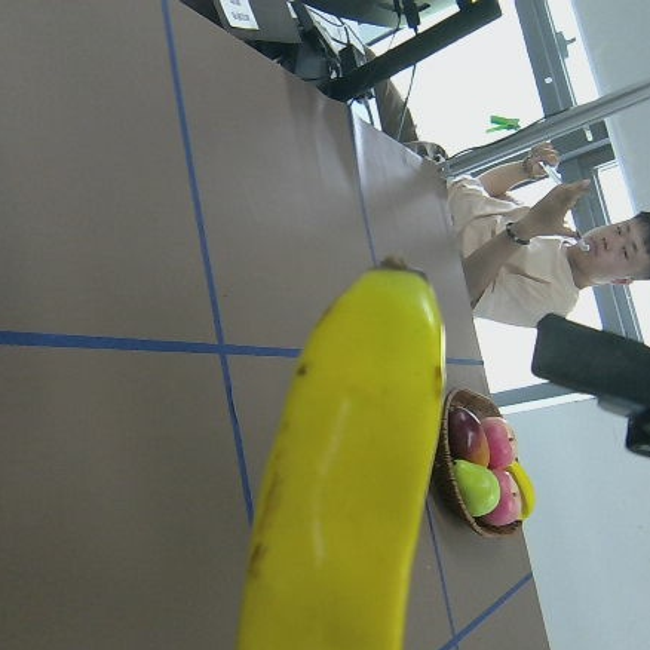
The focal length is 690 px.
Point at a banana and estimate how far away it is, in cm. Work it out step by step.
Position in the image: (348, 474)
Opposite edges: (262, 478), (424, 503)
Size in the image = sqrt((424 - 262)**2 + (503 - 478)**2) = 164 px
Physical size ~ 3.3 cm
Distance = focal length * physical size / size in the image = 690 * 3.3 / 164 = 13.9 cm
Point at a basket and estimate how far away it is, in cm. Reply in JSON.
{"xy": [480, 404], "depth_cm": 113.5}
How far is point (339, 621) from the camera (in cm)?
12.7
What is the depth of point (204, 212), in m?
0.706
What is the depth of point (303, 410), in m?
0.141
